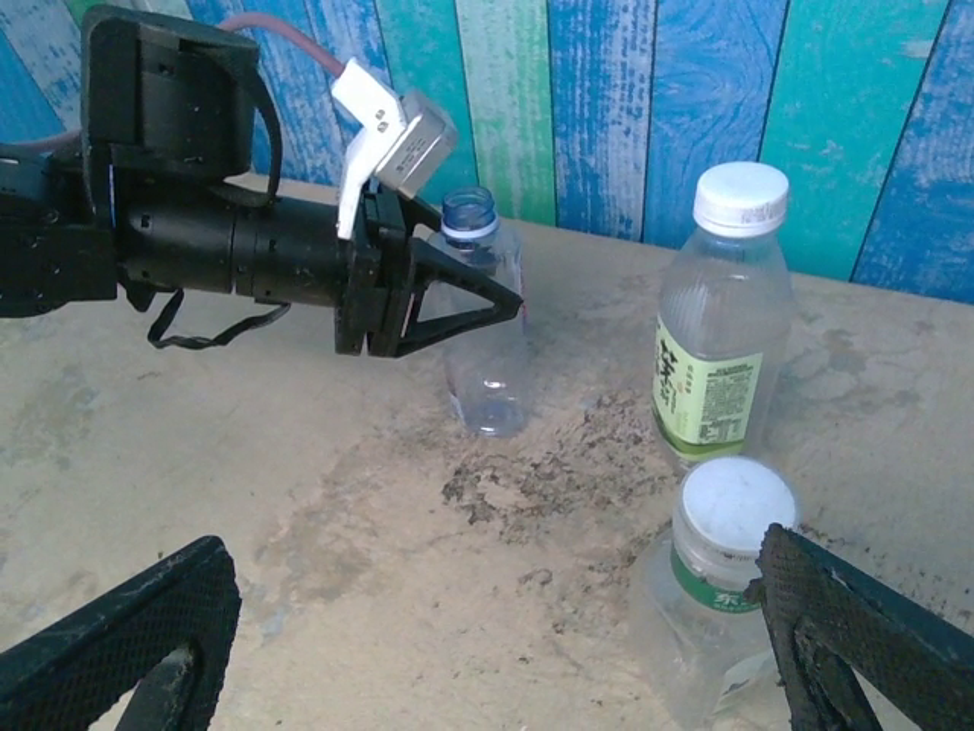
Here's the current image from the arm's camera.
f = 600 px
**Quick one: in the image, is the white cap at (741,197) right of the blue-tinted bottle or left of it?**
Right.

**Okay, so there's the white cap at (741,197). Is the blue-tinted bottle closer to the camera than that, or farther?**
Farther.

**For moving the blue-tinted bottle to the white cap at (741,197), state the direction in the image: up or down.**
Up.

